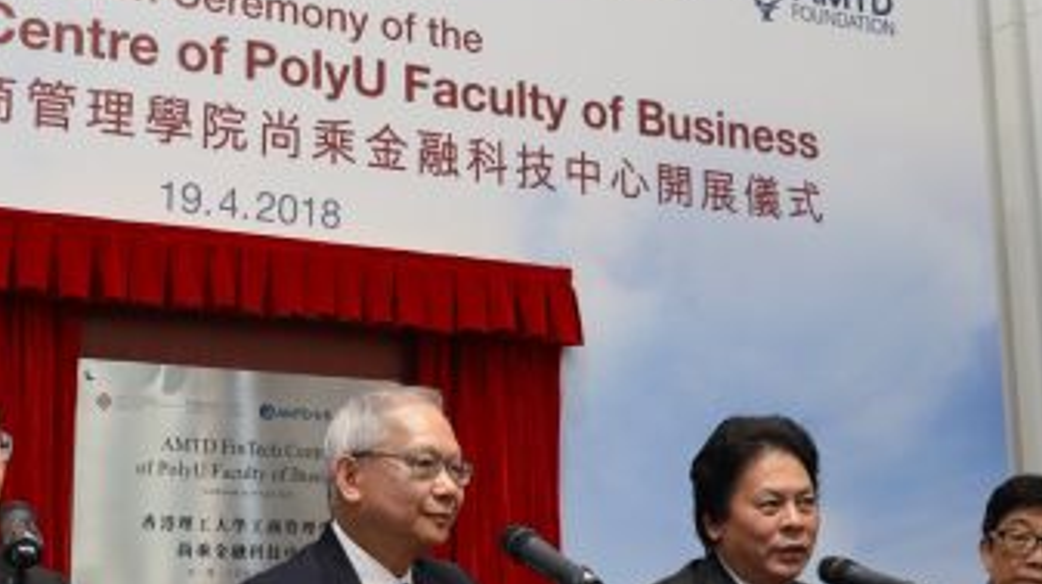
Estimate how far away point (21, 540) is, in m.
2.100
